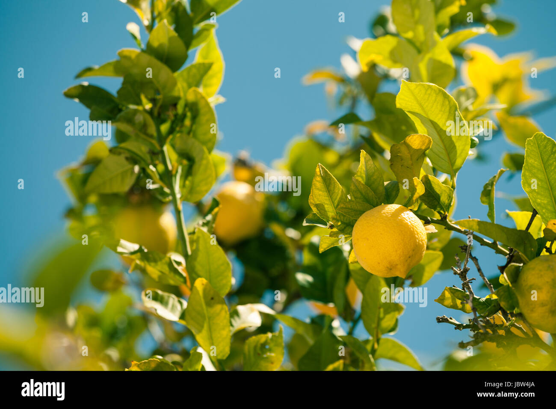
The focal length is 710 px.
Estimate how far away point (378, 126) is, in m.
0.79
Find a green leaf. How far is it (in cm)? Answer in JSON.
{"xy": [437, 124], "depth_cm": 63.6}
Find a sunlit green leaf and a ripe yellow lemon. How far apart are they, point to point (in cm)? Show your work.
Sunlit green leaf: pixel (209, 318), depth: about 72.0 cm
Ripe yellow lemon: pixel (389, 240), depth: about 57.5 cm
Offset in the image plane: about 18.3 cm
Depth offset = 72.0 - 57.5 = 14.5 cm
Straight-line distance = sqrt(offset in the image plane^2 + depth offset^2) = sqrt(18.3^2 + 14.5^2) = 23.3 cm
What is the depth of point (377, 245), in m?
0.58
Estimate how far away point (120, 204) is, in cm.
107.7
